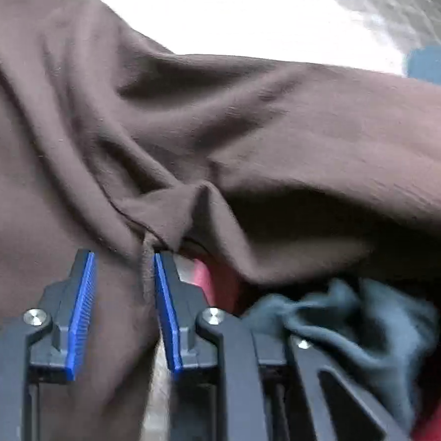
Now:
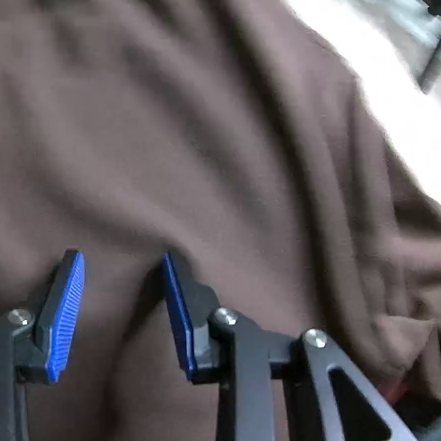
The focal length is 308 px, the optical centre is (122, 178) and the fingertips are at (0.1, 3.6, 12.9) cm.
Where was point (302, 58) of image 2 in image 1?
[18, 37]
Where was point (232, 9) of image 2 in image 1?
out of view
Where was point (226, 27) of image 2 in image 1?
out of view
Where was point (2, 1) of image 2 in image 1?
out of view
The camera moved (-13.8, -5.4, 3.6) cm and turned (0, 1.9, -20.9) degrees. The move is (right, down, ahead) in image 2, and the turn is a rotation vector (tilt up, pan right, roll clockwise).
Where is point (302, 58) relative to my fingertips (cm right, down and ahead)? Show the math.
In image 1: (18, 37)
Lens distortion: too large to triangulate
Depth by eye: about 14.4 cm
Right of the camera: about 10.3 cm
Down from the camera: about -6.8 cm
From the fingertips = (right, down, depth) - fingertips = (10.3, -6.8, 14.4) - (0.1, 3.6, 12.9) = (10.2, -10.4, 1.5) cm
Between the fingers? no
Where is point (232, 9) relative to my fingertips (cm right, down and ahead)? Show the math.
In image 1: out of view, so can't triangulate
Depth by eye: about 14.3 cm
Right of the camera: about 6.1 cm
Down from the camera: about -9.3 cm
From the fingertips = (right, down, depth) - fingertips = (6.1, -9.3, 14.3) - (0.1, 3.6, 12.9) = (6.0, -12.9, 1.4) cm
Between the fingers? no
